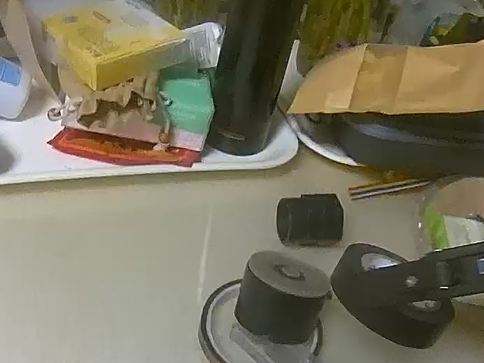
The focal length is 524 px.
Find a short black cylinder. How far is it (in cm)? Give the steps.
Pixel: (309, 221)
Endpoints: (276, 220), (344, 220)
Apparent size = 344 − 276 = 68 px
True size ≈ 5.5 cm
Distance = focal length × true size / apparent size = 524 × 5.5 / 68 = 42.4 cm
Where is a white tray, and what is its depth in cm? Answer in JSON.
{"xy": [83, 168], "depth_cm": 43.7}
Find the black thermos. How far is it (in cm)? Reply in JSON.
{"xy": [262, 36], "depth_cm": 42.7}
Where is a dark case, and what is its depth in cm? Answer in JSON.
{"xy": [426, 141], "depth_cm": 46.9}
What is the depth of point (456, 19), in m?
0.596
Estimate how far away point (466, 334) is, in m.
0.396
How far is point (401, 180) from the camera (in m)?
0.526
